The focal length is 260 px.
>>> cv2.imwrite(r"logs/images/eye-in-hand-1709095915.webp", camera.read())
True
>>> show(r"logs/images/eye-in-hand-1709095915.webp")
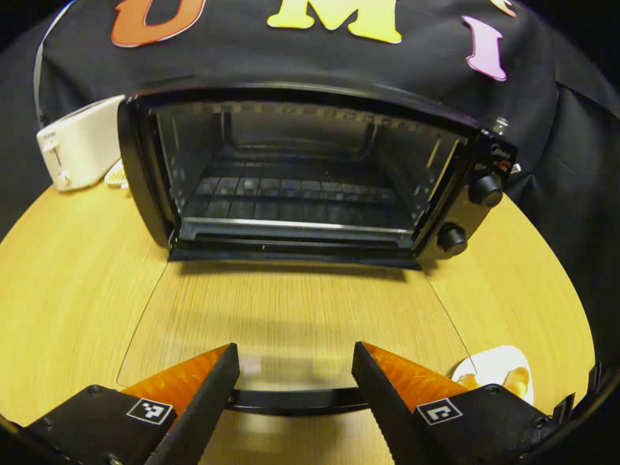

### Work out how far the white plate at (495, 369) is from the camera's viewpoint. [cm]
15.4

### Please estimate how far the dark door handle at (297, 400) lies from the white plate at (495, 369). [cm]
19.0

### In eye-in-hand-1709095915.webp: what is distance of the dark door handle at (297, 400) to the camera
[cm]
12.1

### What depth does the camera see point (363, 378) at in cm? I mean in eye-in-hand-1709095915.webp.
11.3

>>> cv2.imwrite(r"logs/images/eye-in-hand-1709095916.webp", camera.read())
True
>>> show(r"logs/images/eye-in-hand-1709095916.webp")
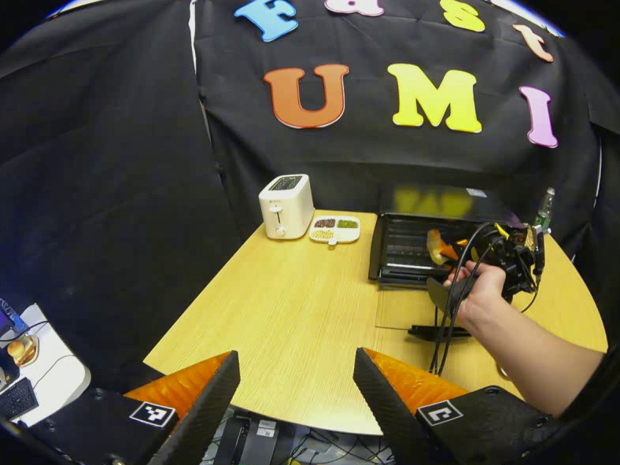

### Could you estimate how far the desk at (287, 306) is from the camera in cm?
47.2

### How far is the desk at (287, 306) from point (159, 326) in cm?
56.3

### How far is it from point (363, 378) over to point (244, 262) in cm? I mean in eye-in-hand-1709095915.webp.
16.6

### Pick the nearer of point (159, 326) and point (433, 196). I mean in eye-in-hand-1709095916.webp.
point (433, 196)

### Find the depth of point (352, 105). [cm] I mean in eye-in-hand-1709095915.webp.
14.2

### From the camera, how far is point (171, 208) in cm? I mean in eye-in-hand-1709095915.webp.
19.6

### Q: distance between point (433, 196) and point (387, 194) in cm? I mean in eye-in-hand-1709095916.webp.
10.6

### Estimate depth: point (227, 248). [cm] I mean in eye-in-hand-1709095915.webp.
22.1

